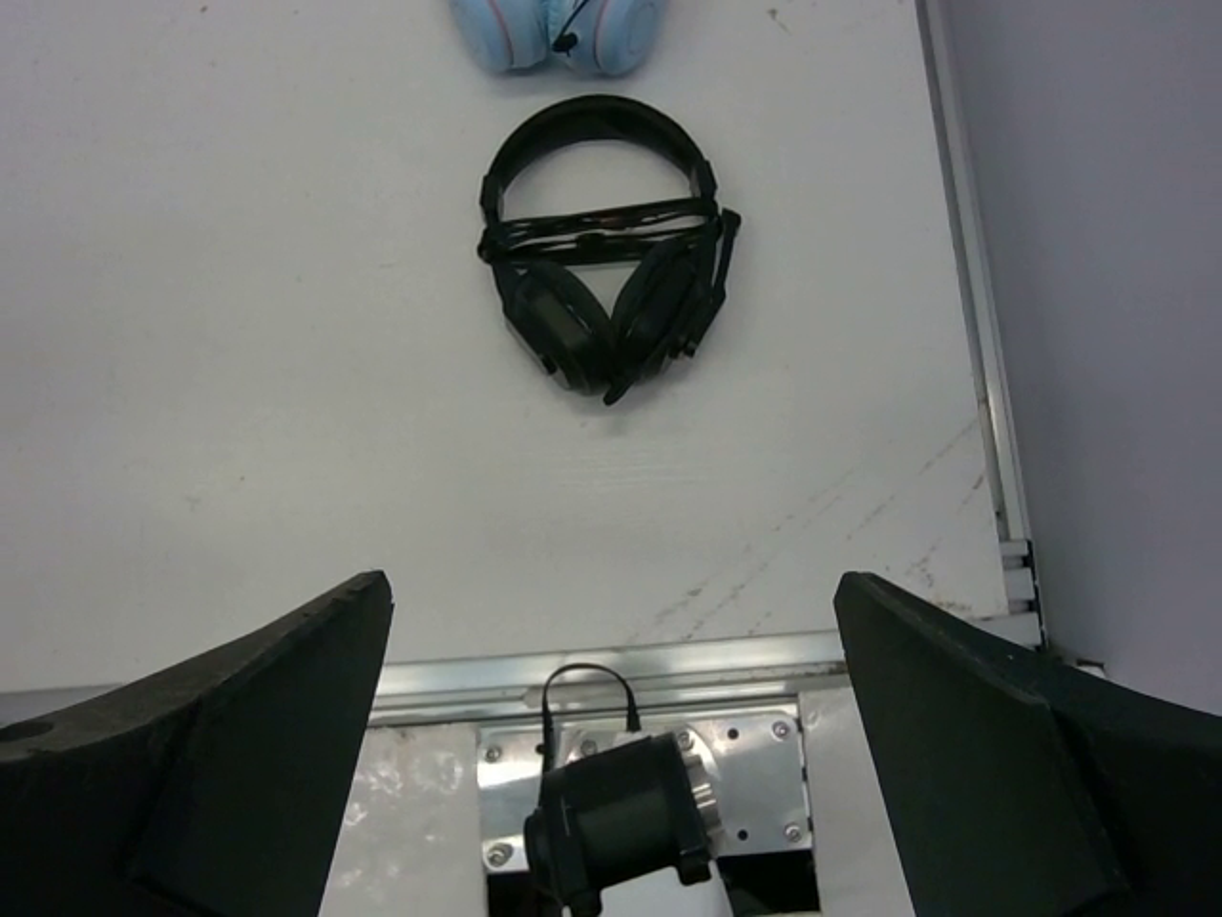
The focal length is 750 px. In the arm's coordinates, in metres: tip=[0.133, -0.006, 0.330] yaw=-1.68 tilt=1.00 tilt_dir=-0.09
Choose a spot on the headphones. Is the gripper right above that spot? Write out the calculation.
Headphones: pixel (596, 352)
Going straight down, the gripper lands at: (632, 584)
Error right in the image ≈ -0.019 m
Error up in the image ≈ 0.136 m
Image right, in the arm's axes = (cos(yaw), sin(yaw)) = (cos(-1.68), sin(-1.68)) = (-0.109, -0.994)
Image up, in the arm's axes = (-sin(yaw), cos(yaw)) = (0.994, -0.109)
Move = error right · image right + error up · image up = -0.019 · (-0.109, -0.994) + 0.136 · (0.994, -0.109) = (0.137, 0.004) m
Target = tip + move = (0.133, -0.006) + (0.137, 0.004) = (0.270, -0.002) m
Distance to move = √(0.137² + 0.004²) = 0.137 m
Lined up (within 0.02 m)? 0.137 ≥ 0.02, so no
